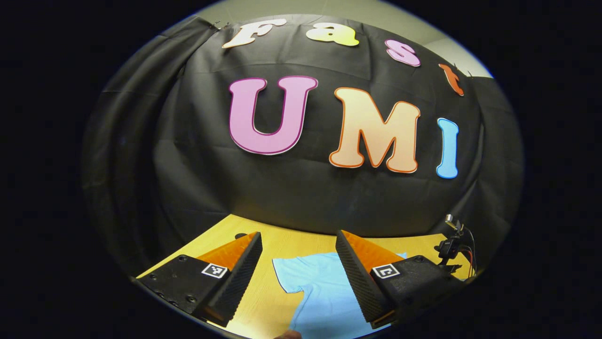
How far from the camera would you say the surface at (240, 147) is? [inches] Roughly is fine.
~19 in

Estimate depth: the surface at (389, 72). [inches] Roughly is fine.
~15 in

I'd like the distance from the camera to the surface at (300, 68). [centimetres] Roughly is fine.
~41 cm

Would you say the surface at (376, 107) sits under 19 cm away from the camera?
no

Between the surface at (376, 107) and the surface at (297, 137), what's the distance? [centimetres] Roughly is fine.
~29 cm

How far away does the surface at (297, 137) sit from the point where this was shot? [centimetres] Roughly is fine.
~45 cm

